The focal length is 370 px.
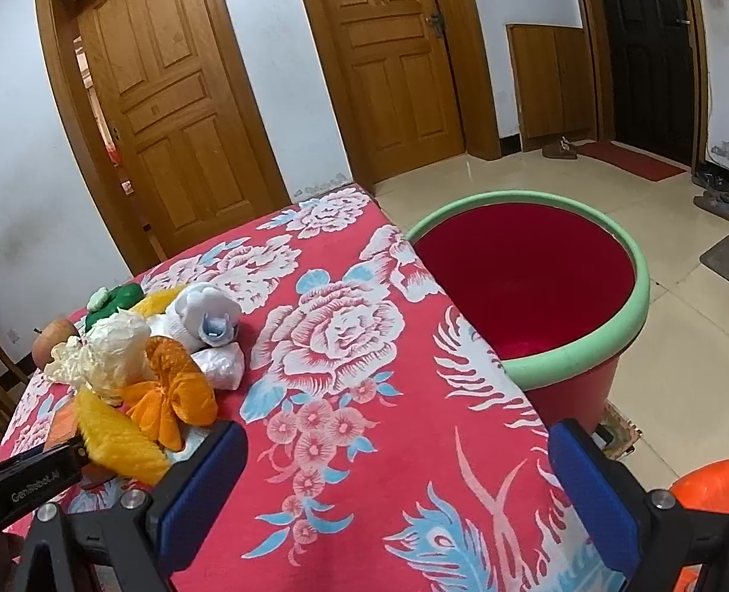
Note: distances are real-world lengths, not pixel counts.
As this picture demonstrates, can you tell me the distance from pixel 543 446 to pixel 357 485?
0.088 metres

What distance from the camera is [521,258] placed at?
39.7 cm

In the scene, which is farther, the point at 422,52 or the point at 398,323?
the point at 422,52

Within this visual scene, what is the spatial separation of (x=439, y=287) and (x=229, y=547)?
21.3 cm

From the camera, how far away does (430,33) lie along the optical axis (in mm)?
1844

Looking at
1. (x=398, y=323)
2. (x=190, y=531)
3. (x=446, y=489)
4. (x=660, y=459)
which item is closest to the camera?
(x=190, y=531)

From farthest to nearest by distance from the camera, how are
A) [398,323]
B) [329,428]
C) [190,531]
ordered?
1. [398,323]
2. [329,428]
3. [190,531]

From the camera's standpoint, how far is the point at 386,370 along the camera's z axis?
208mm

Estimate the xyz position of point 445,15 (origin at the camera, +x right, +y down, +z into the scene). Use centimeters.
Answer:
(45.1, -177.0, 174.9)

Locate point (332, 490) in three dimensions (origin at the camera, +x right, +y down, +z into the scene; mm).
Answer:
(-17, 90, 154)

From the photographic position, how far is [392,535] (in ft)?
0.422

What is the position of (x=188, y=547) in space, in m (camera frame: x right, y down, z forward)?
(-0.044, 0.058, 0.064)

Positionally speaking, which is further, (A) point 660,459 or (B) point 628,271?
(A) point 660,459

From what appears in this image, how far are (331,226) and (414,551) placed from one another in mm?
340

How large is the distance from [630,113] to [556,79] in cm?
63.1

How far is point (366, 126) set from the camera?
6.618 feet

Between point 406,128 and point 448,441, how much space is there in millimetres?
2273

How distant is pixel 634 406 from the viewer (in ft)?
2.058

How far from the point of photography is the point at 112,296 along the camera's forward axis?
1.269ft

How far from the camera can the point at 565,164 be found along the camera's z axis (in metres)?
1.852

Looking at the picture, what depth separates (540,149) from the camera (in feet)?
7.041

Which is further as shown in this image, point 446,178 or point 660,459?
point 446,178

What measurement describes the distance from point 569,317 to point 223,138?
195.3 cm
